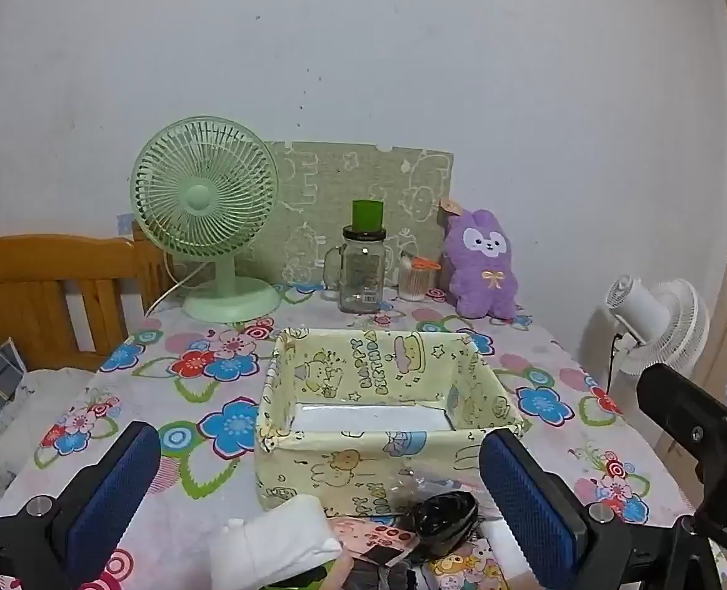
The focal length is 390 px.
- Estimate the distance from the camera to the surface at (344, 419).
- 37.9 centimetres
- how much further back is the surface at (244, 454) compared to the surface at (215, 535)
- 9.0 centimetres
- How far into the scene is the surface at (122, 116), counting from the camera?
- 59.5 centimetres
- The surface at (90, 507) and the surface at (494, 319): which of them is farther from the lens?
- the surface at (494, 319)
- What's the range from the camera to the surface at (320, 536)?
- 19.8 centimetres
